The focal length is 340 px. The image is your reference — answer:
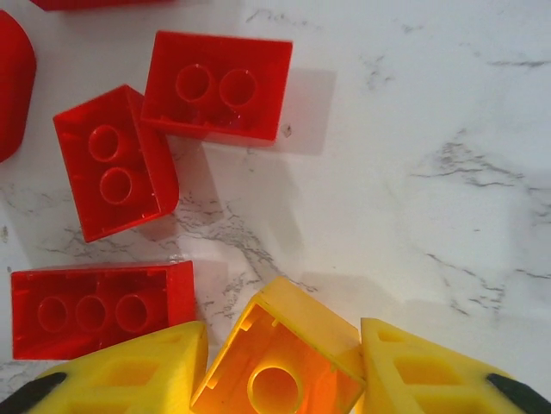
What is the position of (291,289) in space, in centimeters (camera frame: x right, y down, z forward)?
(0.5, 2.5, 10.8)

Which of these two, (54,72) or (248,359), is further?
(54,72)

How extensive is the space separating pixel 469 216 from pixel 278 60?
8.2 cm

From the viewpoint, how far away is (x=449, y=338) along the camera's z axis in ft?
0.38

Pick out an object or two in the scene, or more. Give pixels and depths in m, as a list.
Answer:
- yellow lego (288, 366): 0.077 m

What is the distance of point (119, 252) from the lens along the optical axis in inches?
5.52

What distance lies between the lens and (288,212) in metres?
0.13

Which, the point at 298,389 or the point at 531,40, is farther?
the point at 531,40

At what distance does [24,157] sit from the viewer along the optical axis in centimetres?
15.1

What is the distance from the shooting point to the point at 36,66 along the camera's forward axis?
15.1 cm

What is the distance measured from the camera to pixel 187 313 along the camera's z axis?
12.2 cm

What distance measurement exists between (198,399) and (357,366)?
0.04 meters

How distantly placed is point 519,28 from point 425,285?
9.3 centimetres

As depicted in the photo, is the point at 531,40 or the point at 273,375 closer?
the point at 273,375

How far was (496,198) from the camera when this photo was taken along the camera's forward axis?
0.373 ft

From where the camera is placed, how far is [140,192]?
0.383ft

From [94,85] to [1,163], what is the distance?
0.188 ft

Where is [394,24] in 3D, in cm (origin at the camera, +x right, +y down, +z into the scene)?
(4.3, -6.7, 12.2)
